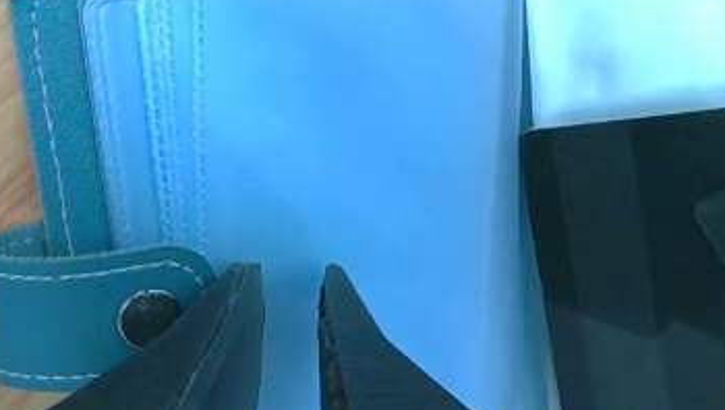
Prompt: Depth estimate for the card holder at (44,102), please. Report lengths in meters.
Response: 0.139 m from the camera.

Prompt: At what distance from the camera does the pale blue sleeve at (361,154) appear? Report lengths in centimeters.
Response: 15.0 cm or so.

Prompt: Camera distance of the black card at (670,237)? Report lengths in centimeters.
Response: That's 15.5 cm.

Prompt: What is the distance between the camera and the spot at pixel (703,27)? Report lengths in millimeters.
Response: 157 mm.

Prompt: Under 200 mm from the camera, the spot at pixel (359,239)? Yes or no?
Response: yes

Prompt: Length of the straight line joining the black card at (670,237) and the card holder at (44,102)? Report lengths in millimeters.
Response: Approximately 106 mm.

